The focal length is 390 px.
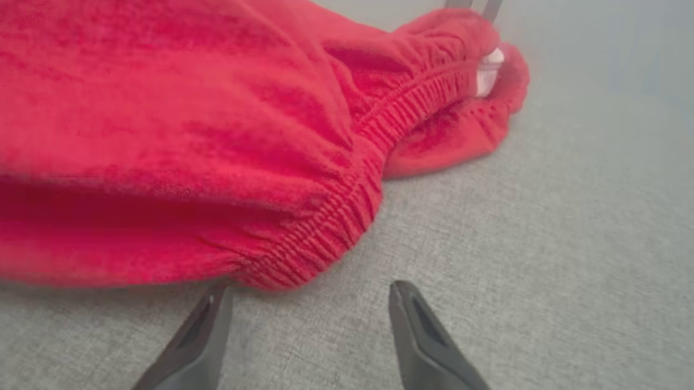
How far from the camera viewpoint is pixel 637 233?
15.8 cm

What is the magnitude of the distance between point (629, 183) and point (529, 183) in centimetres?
4.9

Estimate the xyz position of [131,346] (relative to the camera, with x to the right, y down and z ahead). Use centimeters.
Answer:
(-5.8, 4.0, 9.4)

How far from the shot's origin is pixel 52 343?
92 mm

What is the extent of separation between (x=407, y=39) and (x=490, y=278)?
0.094 meters

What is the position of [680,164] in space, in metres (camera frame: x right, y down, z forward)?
(0.160, -0.014, 0.205)

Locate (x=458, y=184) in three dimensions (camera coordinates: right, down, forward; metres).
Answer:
(0.044, -0.004, 0.165)

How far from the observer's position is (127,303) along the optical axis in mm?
101

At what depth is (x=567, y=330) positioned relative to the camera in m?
0.122

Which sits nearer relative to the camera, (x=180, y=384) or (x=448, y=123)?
(x=180, y=384)

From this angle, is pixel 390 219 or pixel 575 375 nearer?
pixel 575 375

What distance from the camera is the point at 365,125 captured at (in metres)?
0.146

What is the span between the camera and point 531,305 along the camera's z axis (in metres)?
0.127

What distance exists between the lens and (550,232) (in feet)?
0.498

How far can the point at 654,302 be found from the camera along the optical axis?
135mm

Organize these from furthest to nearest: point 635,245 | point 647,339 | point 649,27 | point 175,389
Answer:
point 649,27
point 635,245
point 647,339
point 175,389

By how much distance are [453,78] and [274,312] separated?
0.383 ft

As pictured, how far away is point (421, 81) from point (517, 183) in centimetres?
5.7

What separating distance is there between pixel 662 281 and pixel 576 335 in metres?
0.047

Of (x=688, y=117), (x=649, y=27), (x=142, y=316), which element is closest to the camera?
(x=142, y=316)

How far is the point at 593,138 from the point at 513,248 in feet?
0.323

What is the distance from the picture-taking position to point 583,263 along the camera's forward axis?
0.143 meters

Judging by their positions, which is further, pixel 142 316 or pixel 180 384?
pixel 142 316
